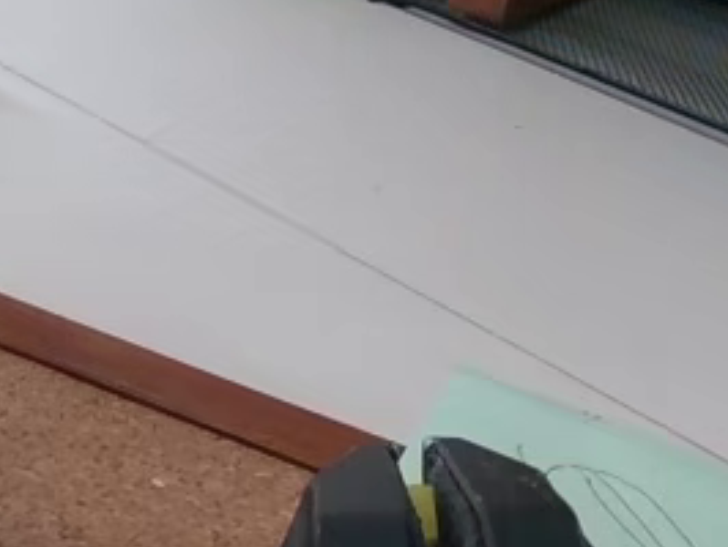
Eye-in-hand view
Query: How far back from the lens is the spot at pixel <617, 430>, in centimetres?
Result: 28.3 centimetres.
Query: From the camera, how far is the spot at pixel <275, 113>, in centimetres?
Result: 41.4 centimetres.
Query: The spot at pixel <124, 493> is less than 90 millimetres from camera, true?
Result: No.
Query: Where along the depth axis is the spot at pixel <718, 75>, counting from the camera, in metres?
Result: 0.513 metres.
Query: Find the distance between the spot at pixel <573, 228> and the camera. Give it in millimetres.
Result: 376 millimetres.
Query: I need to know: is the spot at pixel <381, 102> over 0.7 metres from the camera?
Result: No.
